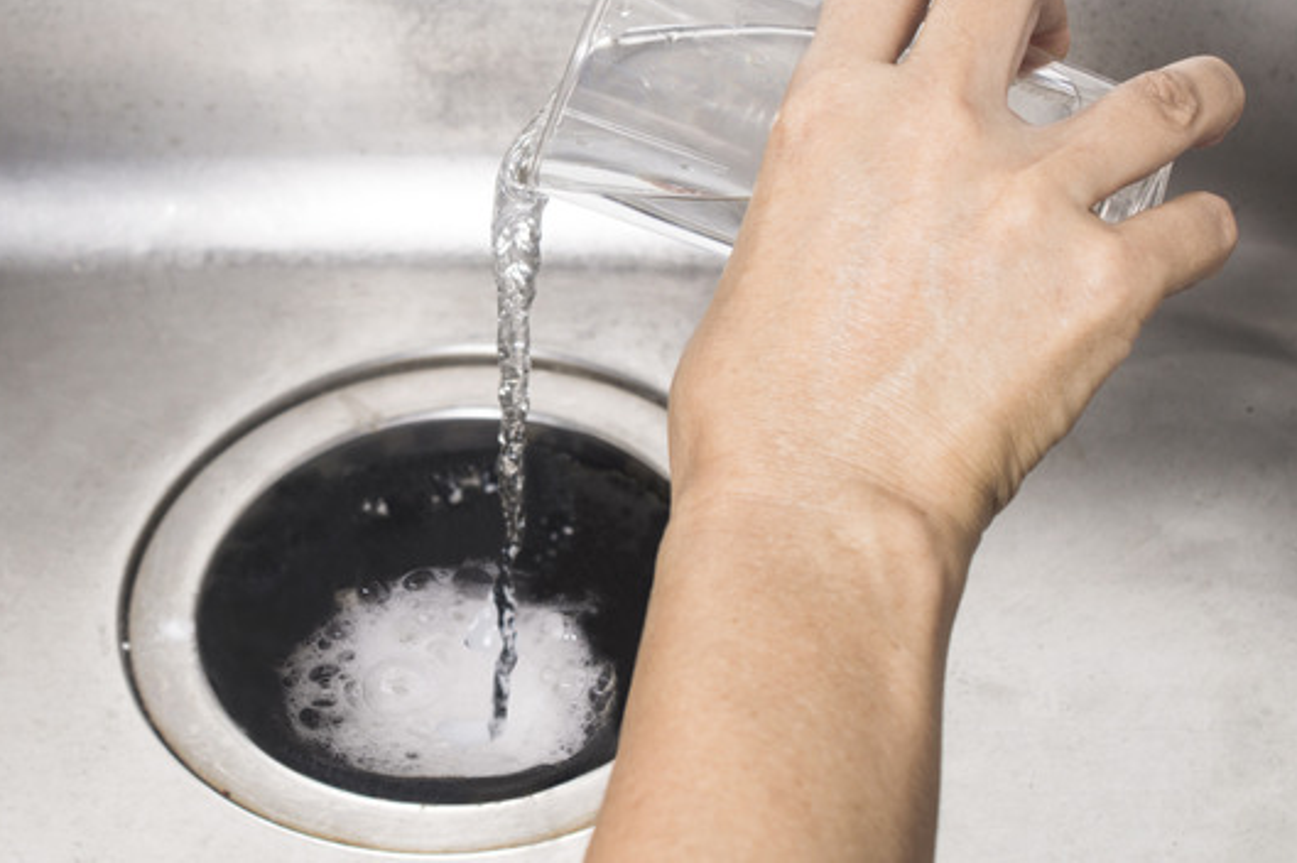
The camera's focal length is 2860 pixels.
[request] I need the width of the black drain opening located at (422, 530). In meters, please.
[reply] Probably around 0.10 m.
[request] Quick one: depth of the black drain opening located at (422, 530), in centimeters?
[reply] Around 58 cm.
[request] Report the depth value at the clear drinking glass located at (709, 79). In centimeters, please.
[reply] About 49 cm from the camera.
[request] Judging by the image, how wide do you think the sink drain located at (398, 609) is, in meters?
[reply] It measures about 0.11 m.
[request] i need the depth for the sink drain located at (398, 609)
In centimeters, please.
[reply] Looks like 56 cm.
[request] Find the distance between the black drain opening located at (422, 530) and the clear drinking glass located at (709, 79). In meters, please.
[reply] That's roughly 0.13 m.
